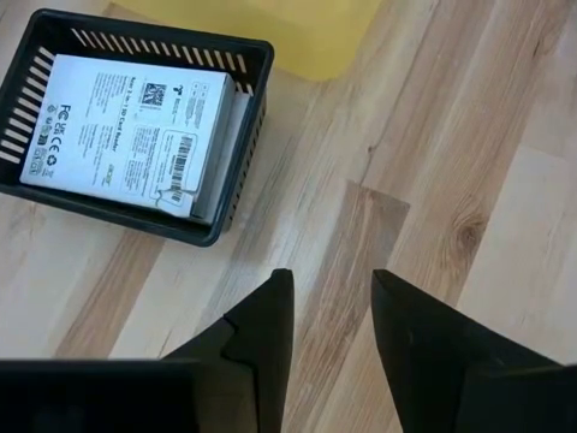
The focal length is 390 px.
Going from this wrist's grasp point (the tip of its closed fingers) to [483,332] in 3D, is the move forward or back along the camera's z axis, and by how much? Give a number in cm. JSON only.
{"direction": "back", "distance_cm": 4.2}

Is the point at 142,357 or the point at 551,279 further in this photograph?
the point at 142,357

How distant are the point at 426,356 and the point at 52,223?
27.1cm

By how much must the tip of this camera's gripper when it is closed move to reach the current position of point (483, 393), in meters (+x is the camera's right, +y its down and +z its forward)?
(0.013, 0.004, -0.057)

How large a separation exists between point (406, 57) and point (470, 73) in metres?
0.04

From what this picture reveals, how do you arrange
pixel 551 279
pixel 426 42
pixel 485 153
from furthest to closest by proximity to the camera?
1. pixel 426 42
2. pixel 485 153
3. pixel 551 279

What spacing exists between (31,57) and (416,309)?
0.878ft

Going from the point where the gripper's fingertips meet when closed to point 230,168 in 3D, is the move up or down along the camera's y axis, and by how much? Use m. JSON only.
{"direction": "up", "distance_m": 0.045}

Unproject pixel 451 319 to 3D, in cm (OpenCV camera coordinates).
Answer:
(3.1, 2.0, 7.3)

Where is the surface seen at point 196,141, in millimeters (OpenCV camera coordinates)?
(-51, -42, 219)

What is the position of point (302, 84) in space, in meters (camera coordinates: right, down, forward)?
(0.009, -0.087, 0.258)

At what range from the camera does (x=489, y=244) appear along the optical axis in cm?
21.8

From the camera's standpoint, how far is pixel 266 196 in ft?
0.81

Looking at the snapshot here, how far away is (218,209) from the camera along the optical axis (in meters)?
0.20

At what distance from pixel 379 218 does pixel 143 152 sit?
0.14 metres

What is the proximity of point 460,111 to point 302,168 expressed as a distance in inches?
4.11

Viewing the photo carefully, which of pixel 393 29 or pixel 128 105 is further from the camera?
pixel 393 29

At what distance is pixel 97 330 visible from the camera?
0.24 metres

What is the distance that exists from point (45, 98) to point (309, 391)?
0.24 m

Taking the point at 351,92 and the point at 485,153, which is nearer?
the point at 485,153

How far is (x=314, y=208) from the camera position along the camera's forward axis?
0.24 meters

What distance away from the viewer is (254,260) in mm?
238

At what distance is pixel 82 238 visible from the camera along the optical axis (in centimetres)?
26.0

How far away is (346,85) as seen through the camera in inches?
9.97

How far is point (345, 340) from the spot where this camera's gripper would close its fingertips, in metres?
0.12

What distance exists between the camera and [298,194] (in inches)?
9.55

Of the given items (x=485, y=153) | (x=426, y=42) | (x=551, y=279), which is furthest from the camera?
(x=426, y=42)
